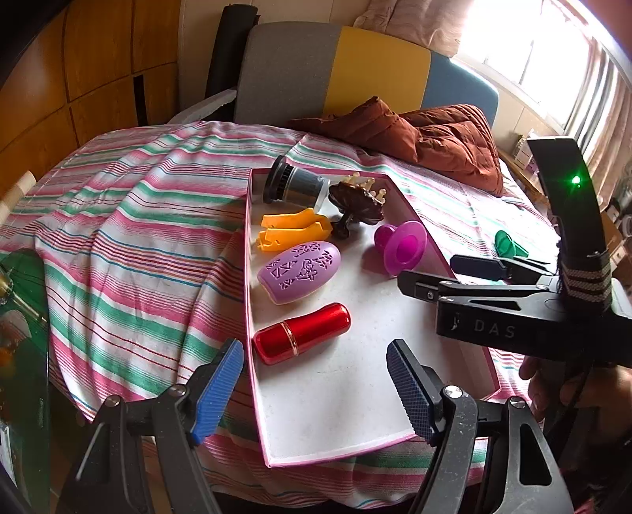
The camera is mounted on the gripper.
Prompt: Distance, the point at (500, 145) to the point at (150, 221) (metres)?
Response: The vector from the point at (500, 145) to the point at (150, 221) has a length of 1.617 metres.

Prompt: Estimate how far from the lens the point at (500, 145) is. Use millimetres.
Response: In camera coordinates, the point at (500, 145) has a depth of 941 millimetres.

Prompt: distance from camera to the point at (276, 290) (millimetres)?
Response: The point at (276, 290) sits 179 millimetres from the camera.

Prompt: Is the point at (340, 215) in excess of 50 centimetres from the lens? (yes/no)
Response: no

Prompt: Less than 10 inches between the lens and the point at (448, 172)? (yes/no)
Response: no

